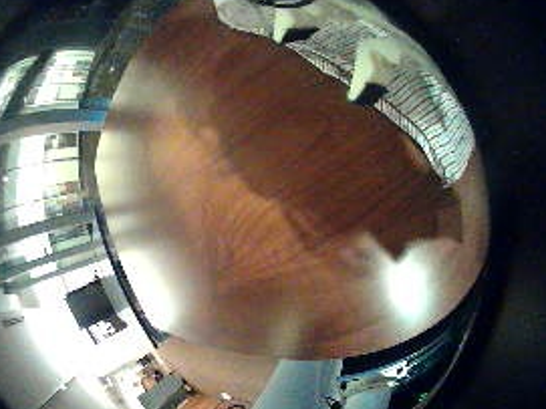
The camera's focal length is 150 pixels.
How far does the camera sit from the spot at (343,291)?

10.1 cm.

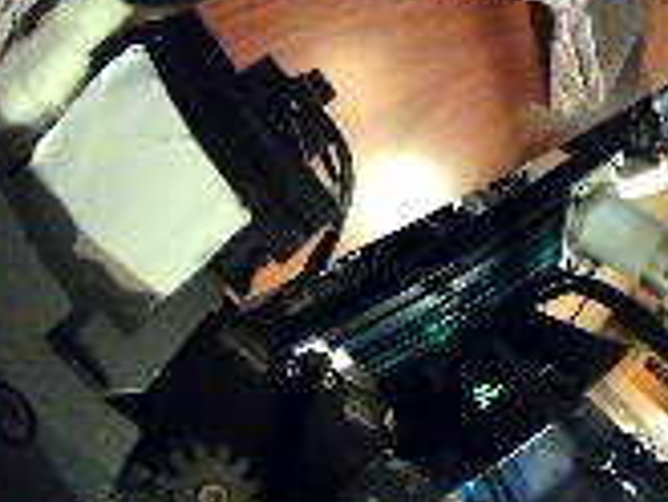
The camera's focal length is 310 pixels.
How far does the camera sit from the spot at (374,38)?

11.9 cm.

